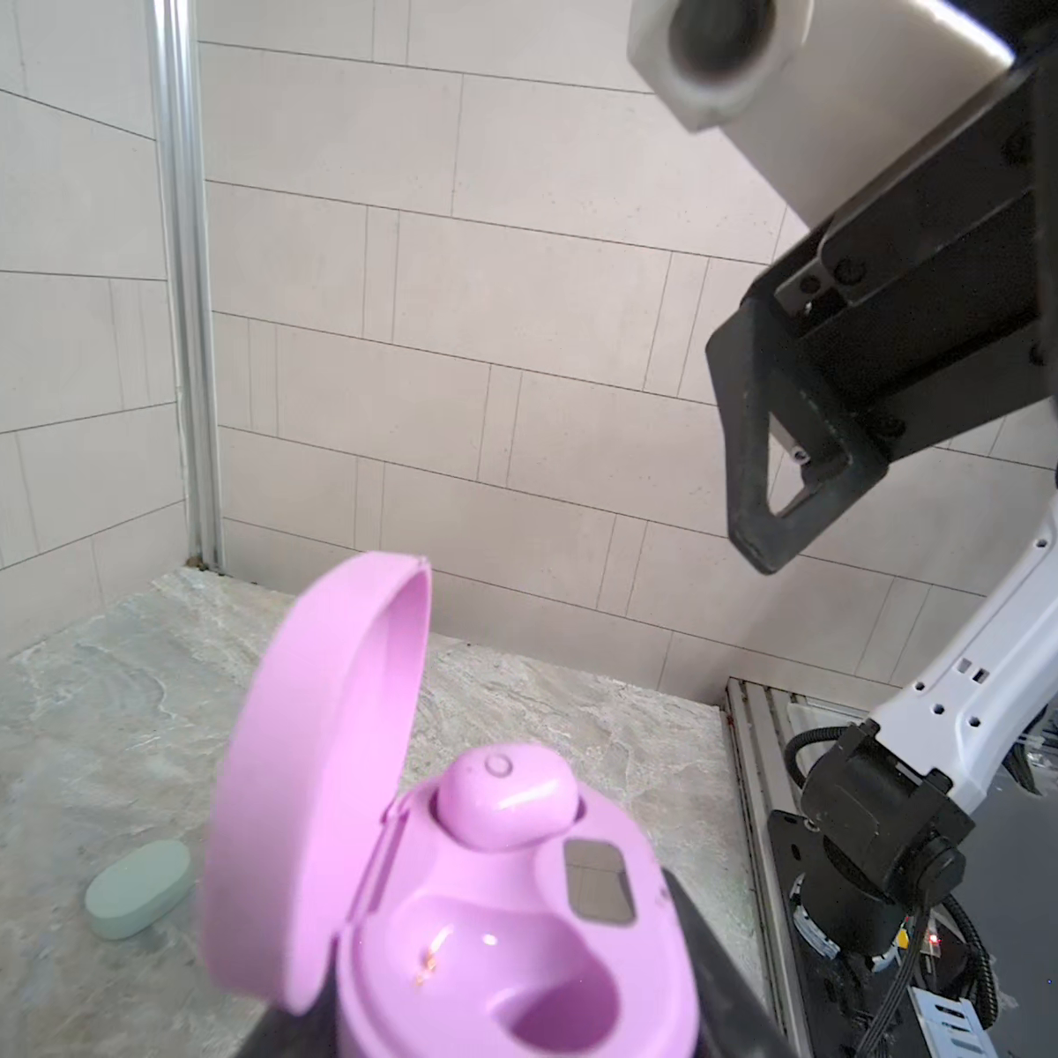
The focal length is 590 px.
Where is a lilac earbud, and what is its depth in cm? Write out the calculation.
Position in the image: (509, 787)
Opposite edges: (435, 803), (578, 790)
Span in the image = √((578 − 435)² + (803 − 790)²) = 144 px
Real span ≈ 2.0 cm
Distance from the camera = focal length × real span ÷ span in the image = 590 × 2.0 ÷ 144 = 8.2 cm
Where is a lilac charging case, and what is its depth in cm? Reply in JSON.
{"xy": [497, 931], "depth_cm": 7.0}
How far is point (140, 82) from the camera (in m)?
0.600
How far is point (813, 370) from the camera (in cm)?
17.8
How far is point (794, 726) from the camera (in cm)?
65.4
